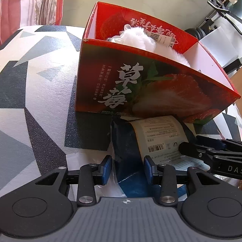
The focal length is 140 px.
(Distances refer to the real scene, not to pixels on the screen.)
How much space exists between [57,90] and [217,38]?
143.5 centimetres

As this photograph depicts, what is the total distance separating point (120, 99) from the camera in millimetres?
204

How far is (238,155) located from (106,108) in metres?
0.207

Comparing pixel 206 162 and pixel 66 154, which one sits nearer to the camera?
pixel 206 162

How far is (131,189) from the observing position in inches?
5.98

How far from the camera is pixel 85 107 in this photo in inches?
8.47

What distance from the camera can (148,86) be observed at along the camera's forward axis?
183mm

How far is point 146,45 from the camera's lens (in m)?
0.253

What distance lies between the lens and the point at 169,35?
1.034ft

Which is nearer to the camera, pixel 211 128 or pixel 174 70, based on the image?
pixel 174 70

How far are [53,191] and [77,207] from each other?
17 millimetres

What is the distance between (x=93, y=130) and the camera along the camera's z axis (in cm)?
21.7

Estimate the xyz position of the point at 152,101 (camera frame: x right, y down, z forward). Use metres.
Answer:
(0.049, -0.031, 0.213)

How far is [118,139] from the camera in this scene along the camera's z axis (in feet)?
0.554

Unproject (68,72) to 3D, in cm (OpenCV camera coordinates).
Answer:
(-10.8, -10.0, 26.2)

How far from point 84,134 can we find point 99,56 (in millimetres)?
119
